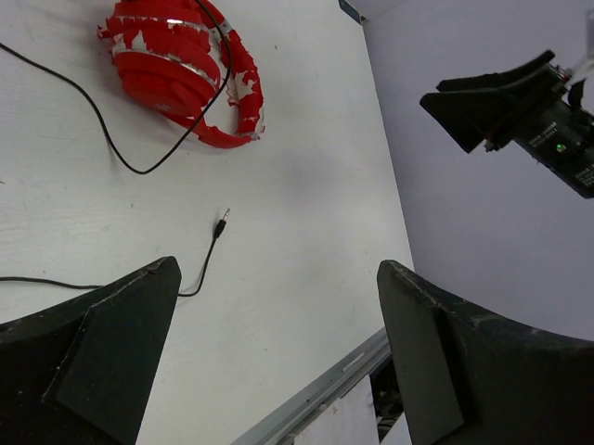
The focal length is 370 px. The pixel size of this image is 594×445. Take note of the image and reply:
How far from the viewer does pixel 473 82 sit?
38.4cm

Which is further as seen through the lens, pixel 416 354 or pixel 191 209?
pixel 191 209

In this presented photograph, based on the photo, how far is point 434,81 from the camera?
842 mm

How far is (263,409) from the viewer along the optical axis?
40.0 centimetres

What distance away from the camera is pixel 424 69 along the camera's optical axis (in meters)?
0.853

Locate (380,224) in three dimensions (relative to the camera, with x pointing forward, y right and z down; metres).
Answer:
(0.737, 0.184, -0.002)

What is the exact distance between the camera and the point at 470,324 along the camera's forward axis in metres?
0.080

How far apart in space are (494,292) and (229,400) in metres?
0.692

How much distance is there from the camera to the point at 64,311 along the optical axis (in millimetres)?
89

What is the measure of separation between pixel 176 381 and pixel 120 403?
24.8 centimetres

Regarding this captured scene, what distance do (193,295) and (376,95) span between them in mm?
694

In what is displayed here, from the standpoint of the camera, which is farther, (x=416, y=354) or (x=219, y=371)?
(x=219, y=371)

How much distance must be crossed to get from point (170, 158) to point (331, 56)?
471 millimetres

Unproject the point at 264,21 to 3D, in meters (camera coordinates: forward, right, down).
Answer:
(0.538, -0.039, -0.304)

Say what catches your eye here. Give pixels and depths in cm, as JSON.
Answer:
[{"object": "headphones", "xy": [176, 69], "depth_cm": 29.4}]

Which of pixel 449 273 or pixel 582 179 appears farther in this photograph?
pixel 449 273

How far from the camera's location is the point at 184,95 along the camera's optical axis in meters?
0.305

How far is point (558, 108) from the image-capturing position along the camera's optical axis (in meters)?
0.337
